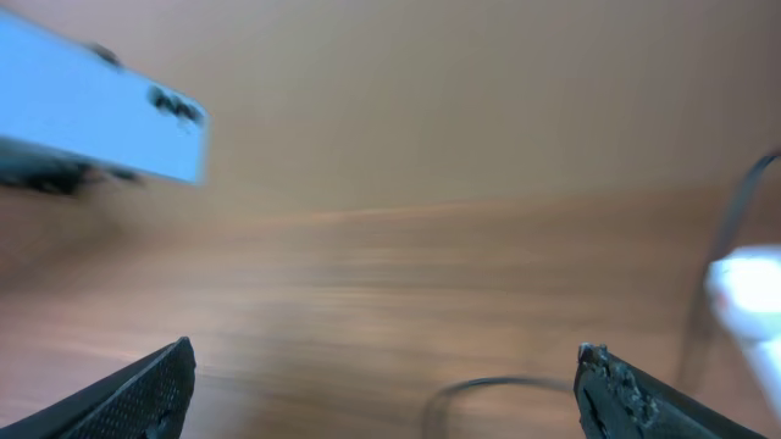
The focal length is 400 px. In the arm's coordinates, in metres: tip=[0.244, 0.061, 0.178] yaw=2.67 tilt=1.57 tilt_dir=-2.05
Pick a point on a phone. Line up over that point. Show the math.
Phone: at (86, 110)
Where the gripper would land: below the picture
Gap right in the picture ≈ -0.174 m
Gap up in the picture ≈ 0.178 m
Picture right, in the arm's axes = (cos(yaw), sin(yaw)) = (cos(2.67), sin(2.67)) = (-0.891, 0.454)
Picture up, in the arm's axes = (-sin(yaw), cos(yaw)) = (-0.454, -0.891)
Move = gap right × picture right + gap up × picture up = -0.174 × (-0.891, 0.454) + 0.178 × (-0.454, -0.891) = (0.074, -0.238) m
Target = tip + move = (0.244, 0.061) + (0.074, -0.238) = (0.318, -0.177) m
Distance to move = √(0.074² + (-0.238)²) = 0.249 m
Already lined up (within 0.02 m)? 0.249 ≥ 0.02, so no
